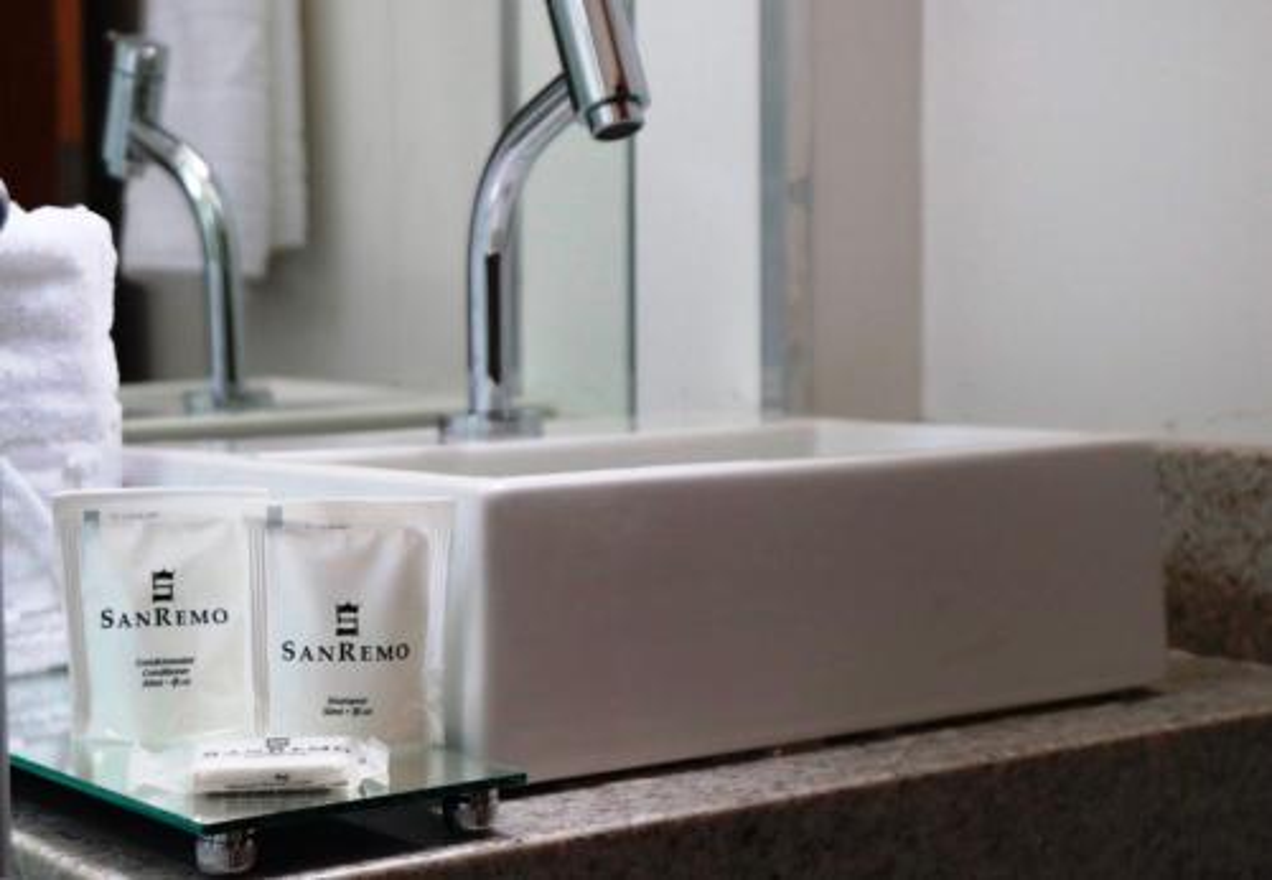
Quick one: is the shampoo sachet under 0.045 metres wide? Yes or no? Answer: no
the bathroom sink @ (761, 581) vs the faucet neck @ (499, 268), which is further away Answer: the faucet neck
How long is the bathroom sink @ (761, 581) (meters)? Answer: 0.40 metres
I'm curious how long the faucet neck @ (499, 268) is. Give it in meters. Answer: 0.16 metres
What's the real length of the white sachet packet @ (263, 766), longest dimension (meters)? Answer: 0.09 metres
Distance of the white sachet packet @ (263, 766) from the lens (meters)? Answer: 1.11 metres
